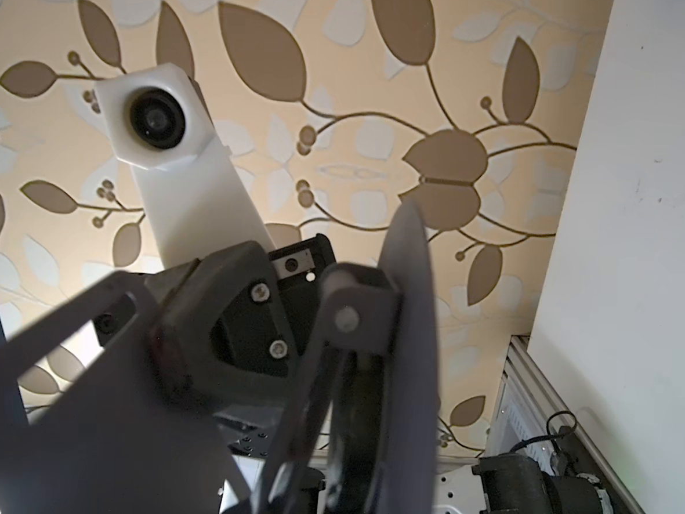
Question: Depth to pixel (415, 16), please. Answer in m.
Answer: roughly 0.570m

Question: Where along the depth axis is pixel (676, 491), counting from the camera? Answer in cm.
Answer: roughly 34.3cm

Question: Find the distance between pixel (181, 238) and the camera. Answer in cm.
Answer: roughly 18.0cm

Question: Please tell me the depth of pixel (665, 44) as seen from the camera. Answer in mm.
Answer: roughly 408mm

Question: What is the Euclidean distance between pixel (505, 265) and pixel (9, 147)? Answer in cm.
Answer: roughly 83.7cm

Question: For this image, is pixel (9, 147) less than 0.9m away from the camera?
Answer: yep

